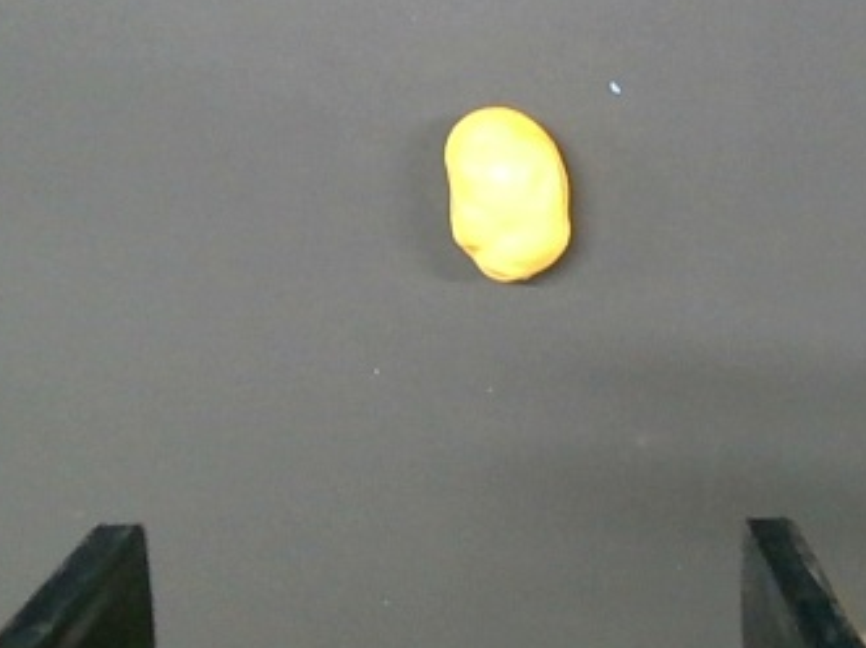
The potato width? (in cm) Tell me briefly. Answer: Side to side, the width of the potato is about 6.6 cm.
I'd like the real length of the potato, please. (in cm) Tell me briefly. Answer: End to end, the potato spans about 9.3 cm.
Depth estimate for the potato, please. (in cm) Tell me briefly. Answer: The camera sees the potato at a depth of 53.5 cm.
